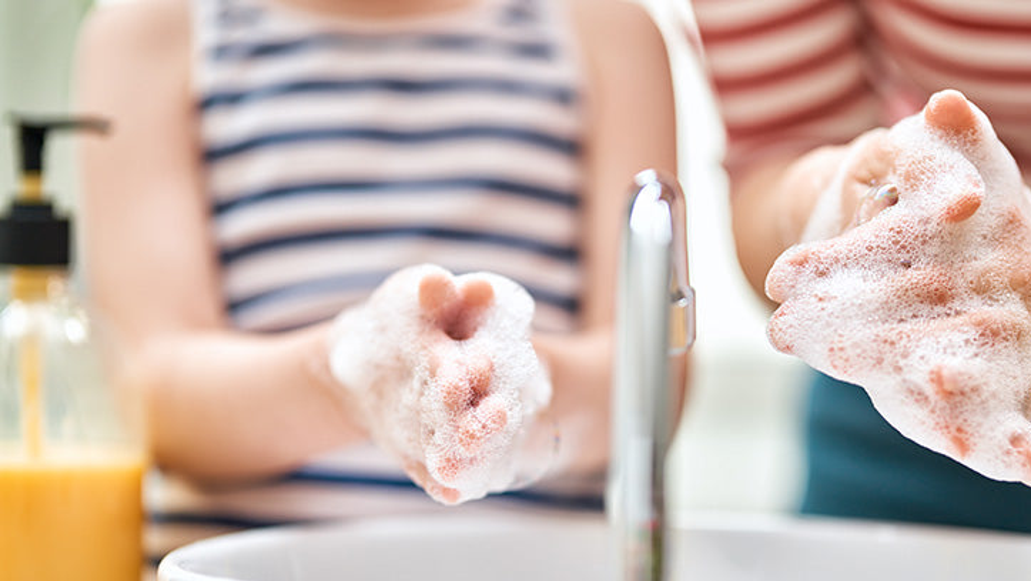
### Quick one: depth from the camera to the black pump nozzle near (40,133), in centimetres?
about 91.0cm

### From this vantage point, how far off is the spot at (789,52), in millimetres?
about 1167mm

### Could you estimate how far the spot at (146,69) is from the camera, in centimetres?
about 114.5cm

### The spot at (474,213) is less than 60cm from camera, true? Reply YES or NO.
NO

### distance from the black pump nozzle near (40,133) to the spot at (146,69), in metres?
about 0.245m

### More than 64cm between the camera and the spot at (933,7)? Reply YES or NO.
YES

